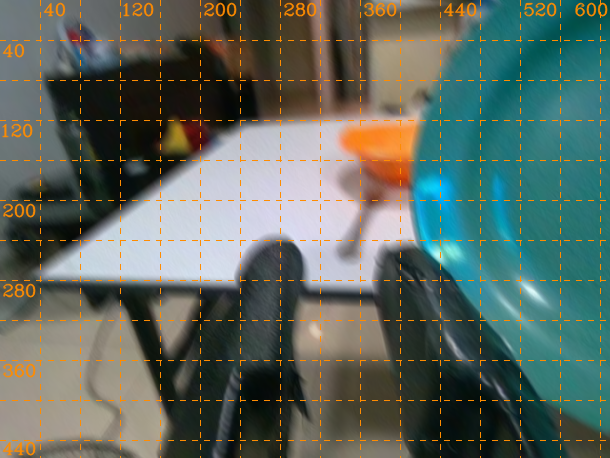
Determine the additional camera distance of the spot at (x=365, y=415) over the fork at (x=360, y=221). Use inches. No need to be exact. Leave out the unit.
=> 16
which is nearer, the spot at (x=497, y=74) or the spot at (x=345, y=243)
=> spot at (x=497, y=74)
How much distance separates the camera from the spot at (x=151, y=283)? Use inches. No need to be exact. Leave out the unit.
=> 16
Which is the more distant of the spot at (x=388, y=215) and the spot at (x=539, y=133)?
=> spot at (x=388, y=215)
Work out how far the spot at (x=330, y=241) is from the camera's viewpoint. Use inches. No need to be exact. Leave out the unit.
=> 17
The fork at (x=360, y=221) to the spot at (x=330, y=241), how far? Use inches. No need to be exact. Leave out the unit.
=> 2
